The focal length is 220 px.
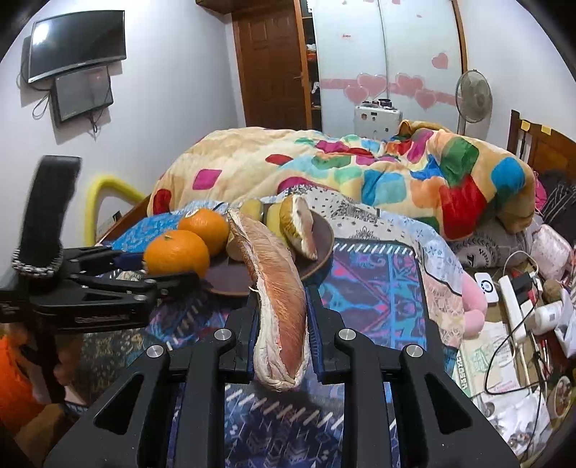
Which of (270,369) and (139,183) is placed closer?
(270,369)

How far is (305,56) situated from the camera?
145.2cm

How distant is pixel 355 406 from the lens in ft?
0.14

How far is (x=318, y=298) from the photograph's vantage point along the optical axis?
0.10 meters

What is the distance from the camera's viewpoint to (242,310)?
0.310 feet

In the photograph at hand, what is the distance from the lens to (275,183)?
506 millimetres

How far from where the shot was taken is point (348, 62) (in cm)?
141.2

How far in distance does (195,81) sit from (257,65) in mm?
889

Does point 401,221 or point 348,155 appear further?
point 348,155

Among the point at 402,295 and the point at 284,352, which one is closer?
the point at 284,352

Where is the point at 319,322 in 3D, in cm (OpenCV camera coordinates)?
(1.6, 3.4, 8.6)

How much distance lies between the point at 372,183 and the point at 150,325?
53.6 centimetres

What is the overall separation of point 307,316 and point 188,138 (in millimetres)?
2061

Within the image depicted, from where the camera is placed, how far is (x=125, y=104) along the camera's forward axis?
1.00 m

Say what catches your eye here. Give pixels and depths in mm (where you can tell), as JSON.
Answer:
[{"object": "pink pomelo segment", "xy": [279, 284], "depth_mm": 102}, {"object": "fan", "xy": [473, 97]}, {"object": "plate", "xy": [321, 251], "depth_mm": 247}, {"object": "power strip", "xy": [515, 307]}]

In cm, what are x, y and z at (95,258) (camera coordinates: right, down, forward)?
(-16.6, 1.8, 14.8)

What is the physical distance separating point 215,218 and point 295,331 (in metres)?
0.20

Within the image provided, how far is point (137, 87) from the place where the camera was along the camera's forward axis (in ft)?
3.41
